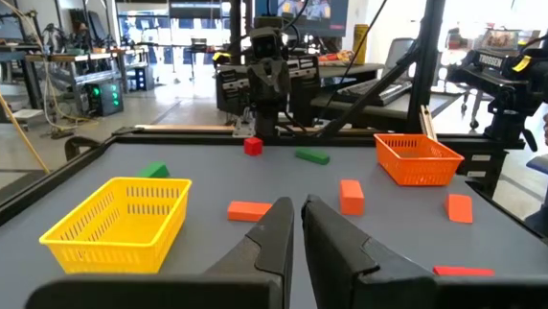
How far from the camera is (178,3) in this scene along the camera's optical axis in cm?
471.5

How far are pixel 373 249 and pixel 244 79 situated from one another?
54.5cm

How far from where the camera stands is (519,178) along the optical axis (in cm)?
264.7

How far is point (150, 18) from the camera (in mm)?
4774

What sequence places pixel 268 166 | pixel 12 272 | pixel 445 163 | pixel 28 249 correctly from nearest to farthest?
pixel 12 272
pixel 28 249
pixel 445 163
pixel 268 166

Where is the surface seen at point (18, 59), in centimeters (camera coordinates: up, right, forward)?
(117.1, -317.0, 376.2)

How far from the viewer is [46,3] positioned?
4.322m

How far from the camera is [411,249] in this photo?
39.4 centimetres

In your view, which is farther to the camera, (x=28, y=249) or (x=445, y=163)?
(x=445, y=163)

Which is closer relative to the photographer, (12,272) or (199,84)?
(12,272)

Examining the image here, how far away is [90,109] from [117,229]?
4862mm

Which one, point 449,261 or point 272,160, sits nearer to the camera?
point 449,261

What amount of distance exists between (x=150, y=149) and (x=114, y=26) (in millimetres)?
4973

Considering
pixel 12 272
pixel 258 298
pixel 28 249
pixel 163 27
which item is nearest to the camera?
pixel 258 298

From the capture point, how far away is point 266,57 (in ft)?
1.862

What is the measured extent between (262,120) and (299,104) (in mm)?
287

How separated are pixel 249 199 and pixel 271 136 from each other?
0.286 m

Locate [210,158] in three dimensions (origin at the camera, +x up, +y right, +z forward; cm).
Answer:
(-1.0, -14.1, 68.0)

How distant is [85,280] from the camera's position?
0.035 m

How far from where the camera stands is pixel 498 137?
2.633 feet

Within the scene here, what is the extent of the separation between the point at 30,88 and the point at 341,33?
437.9 cm

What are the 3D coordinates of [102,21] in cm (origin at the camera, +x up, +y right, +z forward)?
(203.9, -263.1, 470.6)

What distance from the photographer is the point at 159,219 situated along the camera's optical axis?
16.94 inches
